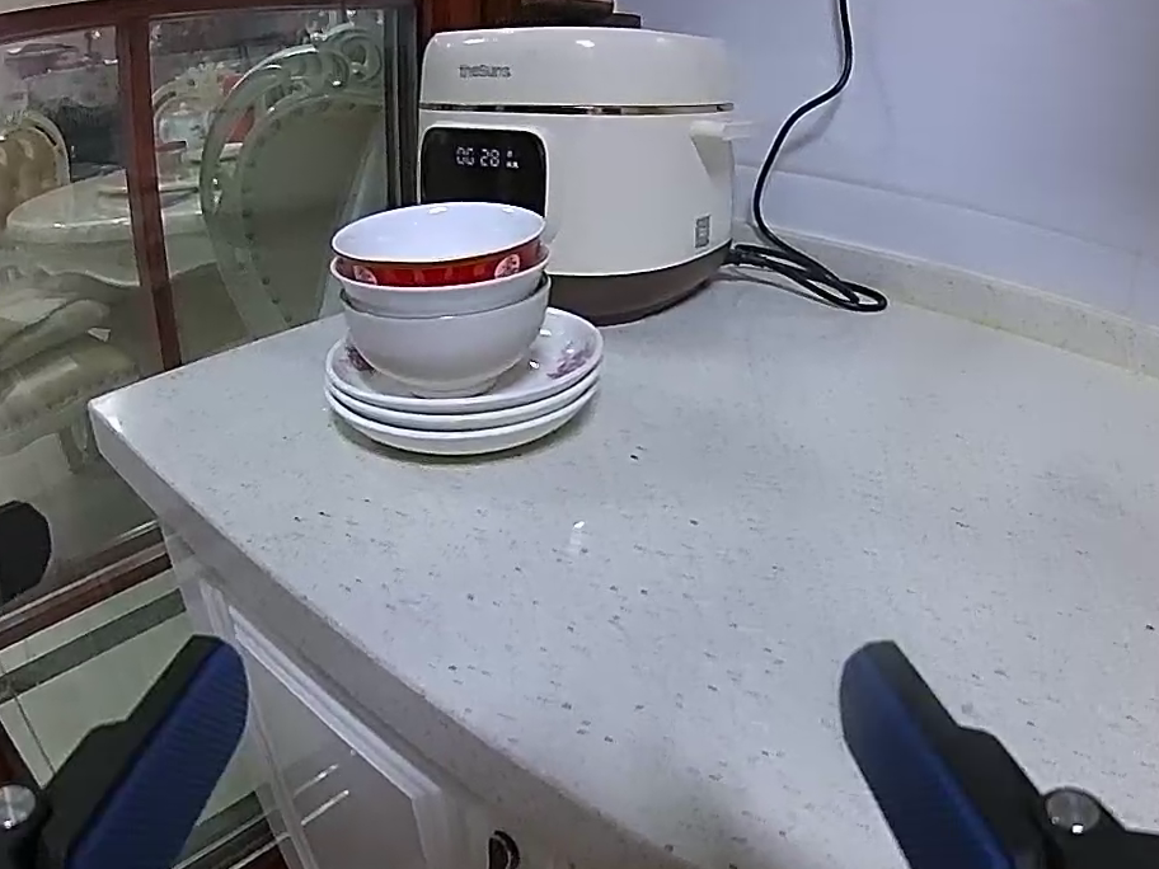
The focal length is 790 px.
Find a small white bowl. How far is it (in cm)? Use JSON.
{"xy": [445, 351], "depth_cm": 35.1}
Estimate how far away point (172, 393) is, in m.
0.46
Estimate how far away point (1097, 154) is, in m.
0.48
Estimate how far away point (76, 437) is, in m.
0.59
